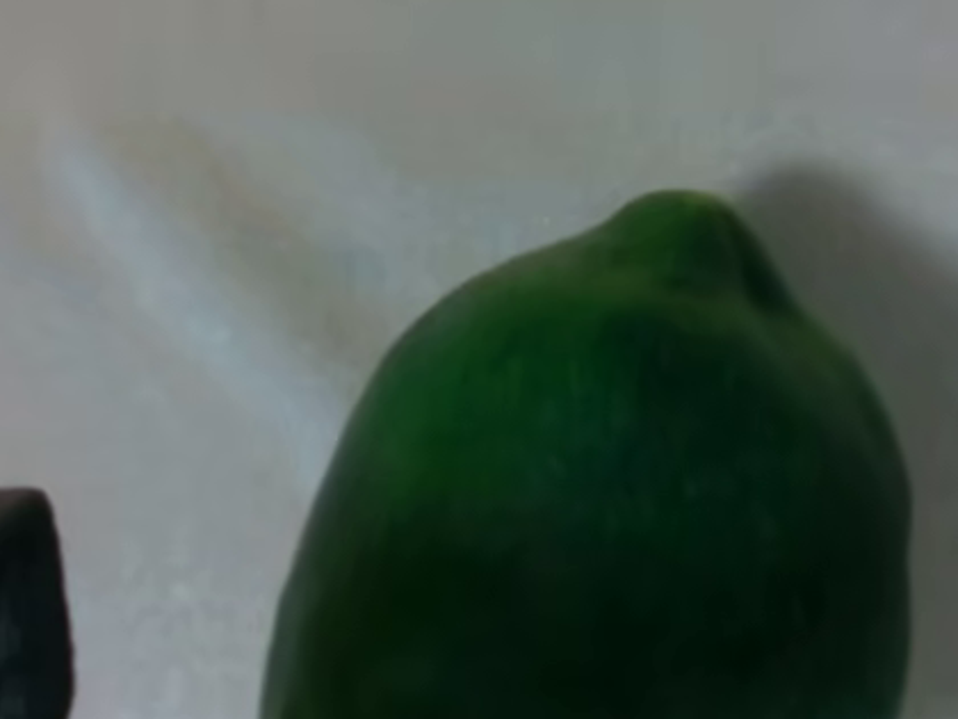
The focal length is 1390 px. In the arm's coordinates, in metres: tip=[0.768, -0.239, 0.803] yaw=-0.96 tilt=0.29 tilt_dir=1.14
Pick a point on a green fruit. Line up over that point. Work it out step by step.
Green fruit: at (605, 539)
Where the gripper would land: (596, 544)
Gap right in the image ≈ 0.001 m
Gap up in the image ≈ -0.001 m
Image right, in the arm's axes = (cos(yaw), sin(yaw)) = (cos(-0.96), sin(-0.96)) = (0.574, -0.819)
Image up, in the arm's axes = (-sin(yaw), cos(yaw)) = (0.819, 0.574)
Move = gap right * image right + gap up * image up = 0.001 * (0.574, -0.819) + (-0.001) * (0.819, 0.574) = (0.000, -0.001) m
New position = tip + move = (0.768, -0.239) + (0.000, -0.001) = (0.768, -0.240) m
Distance to move = sqrt(0.000^2 + (-0.001)^2) = 0.001 m
Lined up before the move (within 0.02 m)? 0.001 < 0.02, so yes
